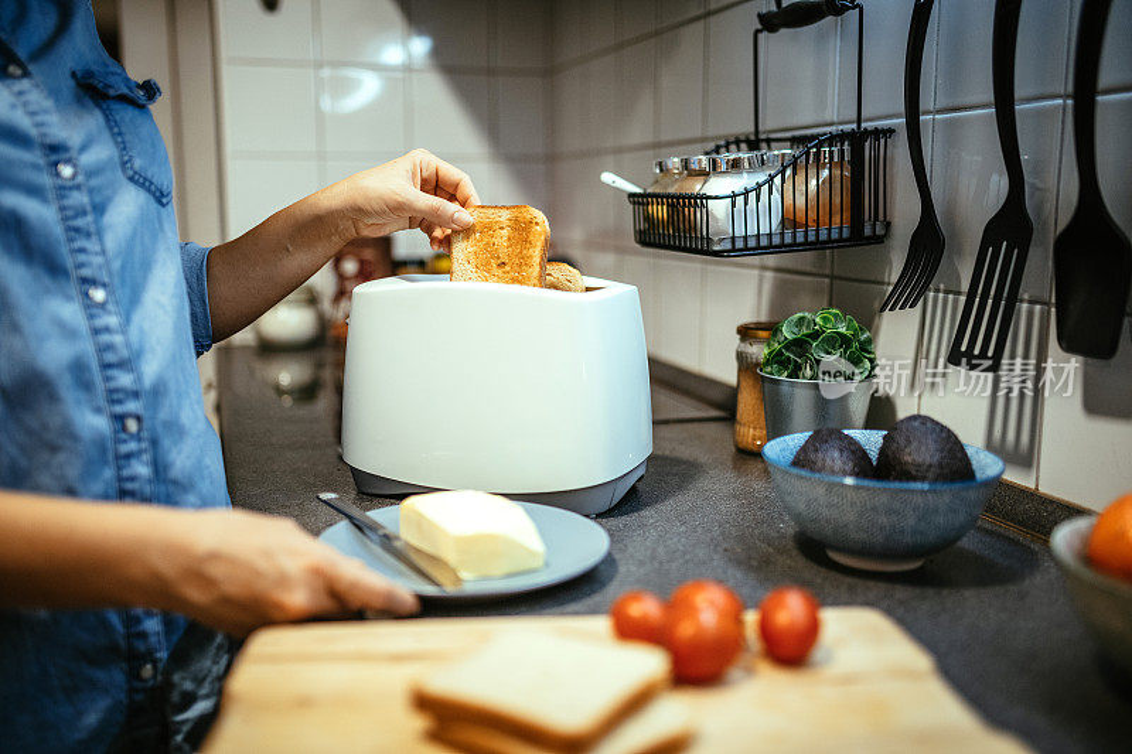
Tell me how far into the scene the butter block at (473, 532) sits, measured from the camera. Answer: Estimated at 39.8in.
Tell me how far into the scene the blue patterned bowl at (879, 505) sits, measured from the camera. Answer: Estimated at 40.7in.
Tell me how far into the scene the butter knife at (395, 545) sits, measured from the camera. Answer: Estimated at 41.1in.
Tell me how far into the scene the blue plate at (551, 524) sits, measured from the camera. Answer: Estimated at 43.8in.
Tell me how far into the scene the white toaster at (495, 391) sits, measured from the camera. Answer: Estimated at 45.5in.
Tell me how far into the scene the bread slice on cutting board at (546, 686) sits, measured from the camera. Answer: Estimated at 33.0in.
